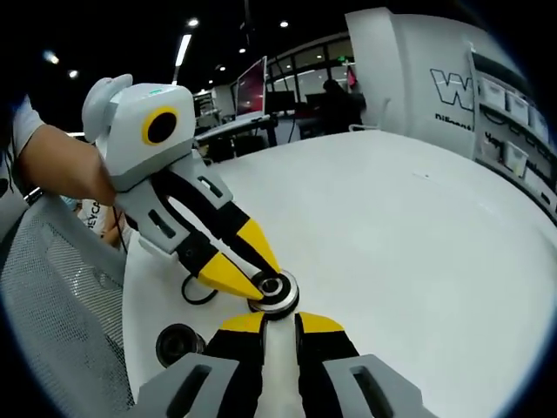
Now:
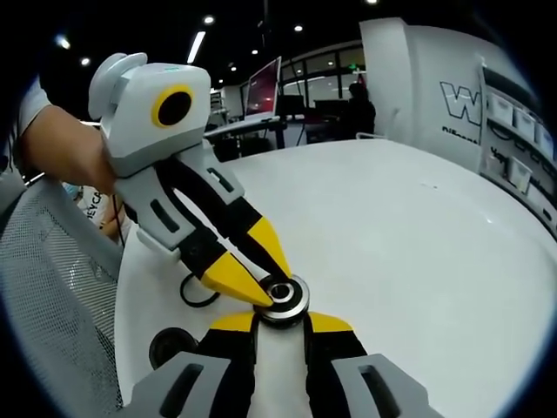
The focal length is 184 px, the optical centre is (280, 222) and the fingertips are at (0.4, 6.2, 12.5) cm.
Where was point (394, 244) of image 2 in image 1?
[384, 236]
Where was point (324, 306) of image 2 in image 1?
[314, 303]
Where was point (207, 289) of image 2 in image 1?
[206, 287]
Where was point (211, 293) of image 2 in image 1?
[210, 291]
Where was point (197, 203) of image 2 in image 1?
[191, 209]
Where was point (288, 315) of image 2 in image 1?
[277, 307]
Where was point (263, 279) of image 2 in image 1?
[255, 276]
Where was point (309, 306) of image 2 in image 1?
[298, 302]
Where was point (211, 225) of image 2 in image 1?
[204, 228]
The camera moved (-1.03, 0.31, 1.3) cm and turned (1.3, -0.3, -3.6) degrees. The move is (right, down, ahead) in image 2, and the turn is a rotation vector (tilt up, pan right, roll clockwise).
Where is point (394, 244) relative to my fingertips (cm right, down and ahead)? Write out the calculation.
In image 1: (384, 236)
Lens distortion: too large to triangulate
Depth by eye ≈ 18.0 cm
Right of the camera ≈ 13.0 cm
Down from the camera ≈ 2.5 cm
Offset = (right, down, depth) − fingertips = (13.0, 2.5, 18.0) − (0.4, 6.2, 12.5) = (12.6, -3.7, 5.5) cm
Would closing now pinch that exact spot? no
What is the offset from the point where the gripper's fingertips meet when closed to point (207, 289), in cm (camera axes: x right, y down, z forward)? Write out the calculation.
In image 1: (206, 287)
Lens distortion: small
Without the rotation = (206, 287) rotated by (-1.3, 0.3, 3.6) degrees = (202, 287)
Disparity in x = 202 − 207 = -5 px, too small to triangulate
Depth by eye ≈ 15.1 cm
Right of the camera ≈ -6.7 cm
Down from the camera ≈ 6.1 cm
Offset = (right, down, depth) − fingertips = (-6.7, 6.1, 15.1) − (0.4, 6.2, 12.5) = (-7.1, -0.1, 2.6) cm
Would closing now pinch that exact spot? no
